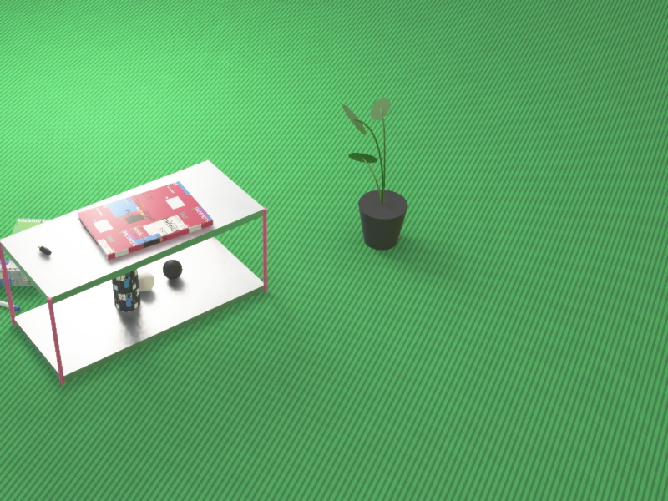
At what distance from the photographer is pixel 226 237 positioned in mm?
2713

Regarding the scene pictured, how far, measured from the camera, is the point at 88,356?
2.380 m

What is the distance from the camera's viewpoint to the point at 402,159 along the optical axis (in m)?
2.975

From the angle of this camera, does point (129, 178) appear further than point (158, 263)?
Yes

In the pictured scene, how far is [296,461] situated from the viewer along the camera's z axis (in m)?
2.206

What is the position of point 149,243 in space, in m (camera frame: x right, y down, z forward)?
(-0.353, -0.014, 2.332)

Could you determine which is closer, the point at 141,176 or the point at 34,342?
the point at 34,342

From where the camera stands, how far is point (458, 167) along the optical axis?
295.4cm

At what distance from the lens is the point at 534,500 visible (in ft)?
7.053

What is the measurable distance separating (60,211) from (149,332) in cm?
48.9

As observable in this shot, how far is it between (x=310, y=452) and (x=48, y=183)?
40.67 inches

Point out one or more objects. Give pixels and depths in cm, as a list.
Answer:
- ball [145,280]: 250.7 cm

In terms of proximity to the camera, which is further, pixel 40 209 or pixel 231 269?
pixel 40 209

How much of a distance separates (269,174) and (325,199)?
0.165 meters

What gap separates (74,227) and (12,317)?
0.243 m

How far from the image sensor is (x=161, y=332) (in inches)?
96.17

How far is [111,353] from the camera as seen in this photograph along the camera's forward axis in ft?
7.832

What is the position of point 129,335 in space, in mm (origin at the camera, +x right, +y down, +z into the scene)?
(-409, 169, 2430)
